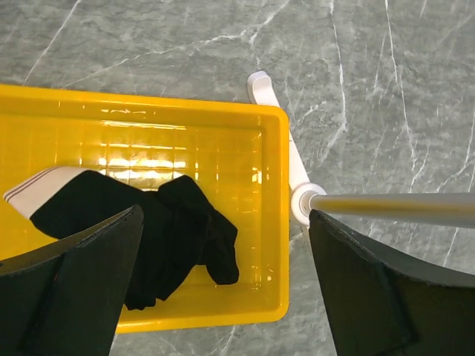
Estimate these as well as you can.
Would you need to subtract from the yellow tray at (x=144, y=141)'s x-coordinate to reach the centre's x? no
Would pulling the yellow tray at (x=144, y=141) to the left bring it closer to the centre of the photo? no
